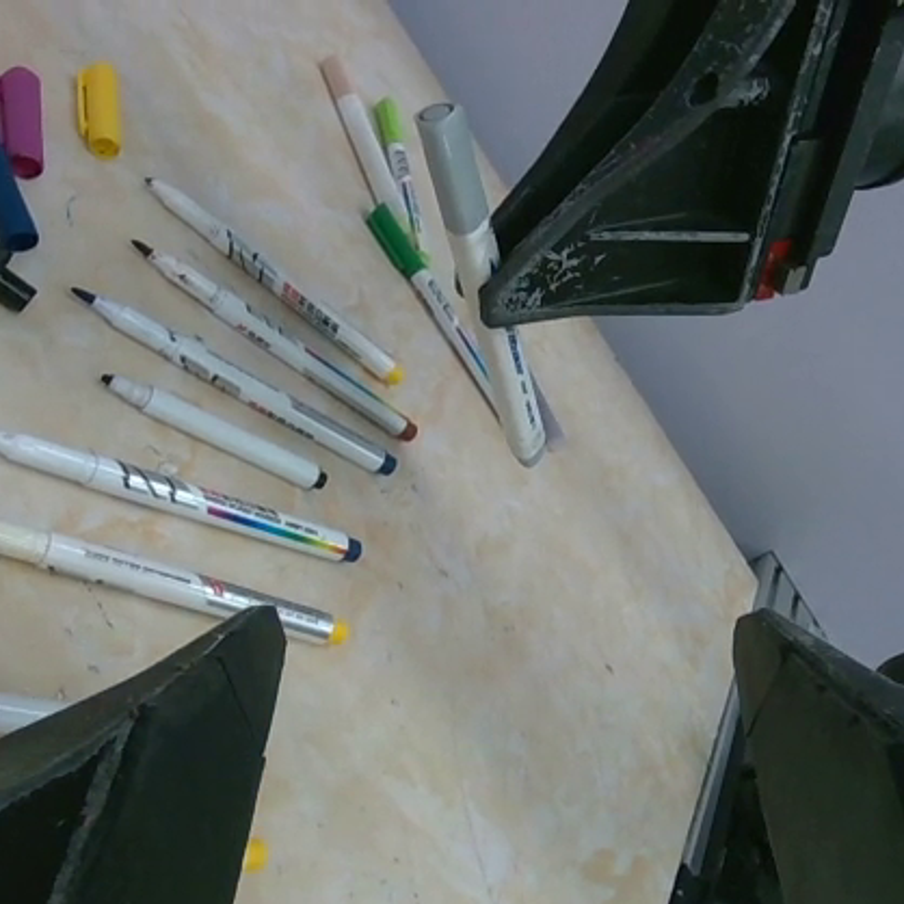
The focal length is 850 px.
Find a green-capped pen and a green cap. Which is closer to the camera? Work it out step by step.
Green-capped pen: pixel (390, 117), depth ≈ 51.6 cm
Green cap: pixel (390, 232), depth ≈ 44.8 cm
Depths: 44.8 < 51.6
Answer: green cap
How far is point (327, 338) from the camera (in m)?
0.371
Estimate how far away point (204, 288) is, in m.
0.313
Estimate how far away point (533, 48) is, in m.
0.654
